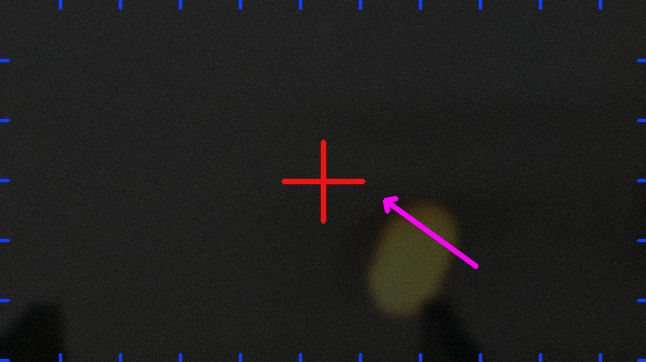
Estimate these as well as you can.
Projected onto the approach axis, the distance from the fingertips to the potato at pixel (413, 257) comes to twenty-nine centimetres.
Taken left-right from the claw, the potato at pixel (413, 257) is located eleven centimetres right.
